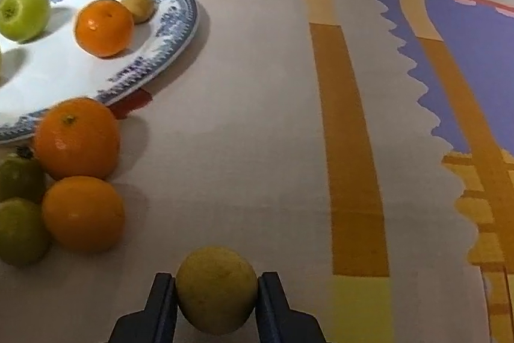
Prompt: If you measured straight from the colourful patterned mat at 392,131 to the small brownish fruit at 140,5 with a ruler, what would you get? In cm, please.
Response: 19.5 centimeters

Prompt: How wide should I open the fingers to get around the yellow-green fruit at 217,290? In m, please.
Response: 0.025 meters

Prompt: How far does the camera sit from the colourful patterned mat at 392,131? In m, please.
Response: 0.183 meters

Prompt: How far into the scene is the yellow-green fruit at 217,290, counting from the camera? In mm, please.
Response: 106 millimeters

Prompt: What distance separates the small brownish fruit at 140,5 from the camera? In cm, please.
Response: 25.0 centimeters

